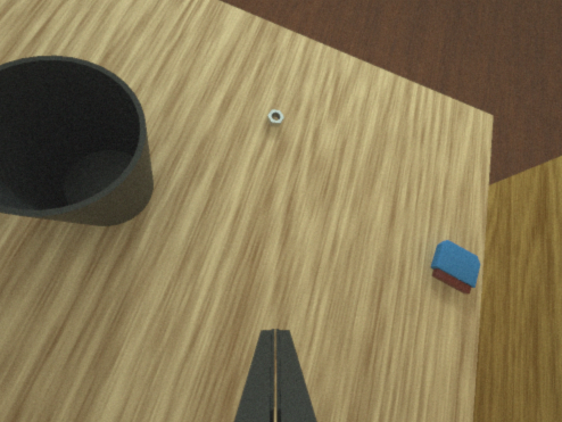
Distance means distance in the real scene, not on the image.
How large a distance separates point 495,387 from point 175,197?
416mm

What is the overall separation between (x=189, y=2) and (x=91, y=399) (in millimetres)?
338

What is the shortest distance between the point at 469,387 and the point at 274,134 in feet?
0.862

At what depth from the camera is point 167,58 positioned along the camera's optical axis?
0.847 feet

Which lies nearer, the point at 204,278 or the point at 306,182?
the point at 204,278

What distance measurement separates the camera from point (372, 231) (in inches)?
9.86

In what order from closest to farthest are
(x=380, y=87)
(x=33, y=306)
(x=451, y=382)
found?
1. (x=33, y=306)
2. (x=451, y=382)
3. (x=380, y=87)

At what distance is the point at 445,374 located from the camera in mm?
228

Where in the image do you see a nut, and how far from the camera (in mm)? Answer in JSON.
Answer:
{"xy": [278, 115], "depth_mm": 260}

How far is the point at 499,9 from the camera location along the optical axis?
1.786m

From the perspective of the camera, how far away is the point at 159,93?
24.7cm

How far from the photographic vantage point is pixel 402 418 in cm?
21.3

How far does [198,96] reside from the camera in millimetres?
254

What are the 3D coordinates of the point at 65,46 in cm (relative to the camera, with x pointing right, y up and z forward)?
(-18.2, 13.9, 24.3)

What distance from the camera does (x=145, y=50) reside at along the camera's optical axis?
256mm

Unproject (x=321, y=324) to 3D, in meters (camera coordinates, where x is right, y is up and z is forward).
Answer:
(0.031, -0.087, 0.221)

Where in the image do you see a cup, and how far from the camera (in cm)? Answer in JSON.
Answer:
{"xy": [67, 142], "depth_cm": 20.0}

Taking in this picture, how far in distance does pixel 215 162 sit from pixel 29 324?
166mm

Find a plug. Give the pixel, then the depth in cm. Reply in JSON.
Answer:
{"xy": [455, 266], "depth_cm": 24.6}

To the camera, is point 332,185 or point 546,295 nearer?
point 332,185
